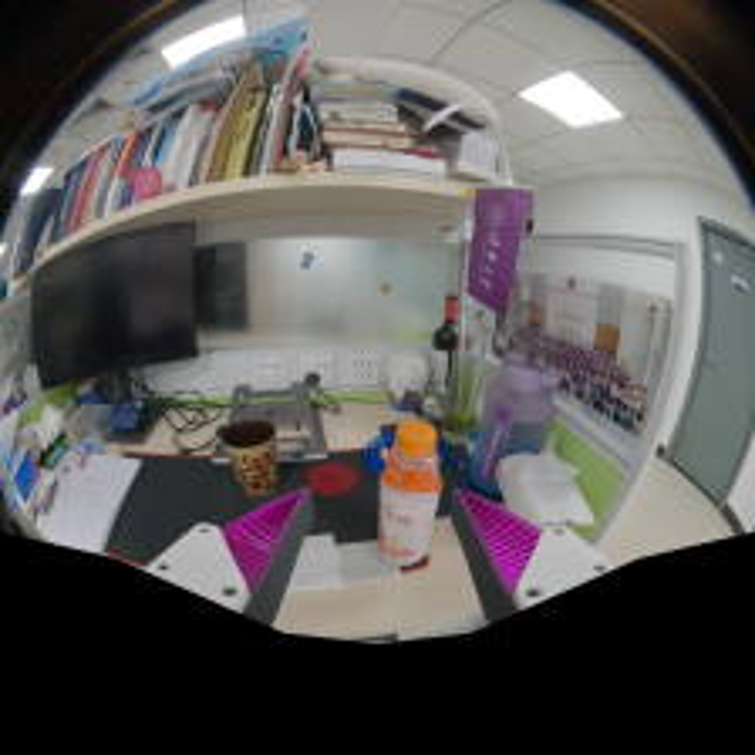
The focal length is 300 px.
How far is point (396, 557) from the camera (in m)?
0.31
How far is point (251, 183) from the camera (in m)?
0.34
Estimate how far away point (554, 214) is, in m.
2.65
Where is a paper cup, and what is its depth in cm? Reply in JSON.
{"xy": [251, 453], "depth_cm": 37.7}
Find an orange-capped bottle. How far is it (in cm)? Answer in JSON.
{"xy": [409, 480], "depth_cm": 26.7}
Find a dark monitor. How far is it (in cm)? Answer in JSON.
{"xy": [143, 325], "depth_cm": 50.4}
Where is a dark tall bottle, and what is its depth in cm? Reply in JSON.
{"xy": [443, 338], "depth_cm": 69.0}
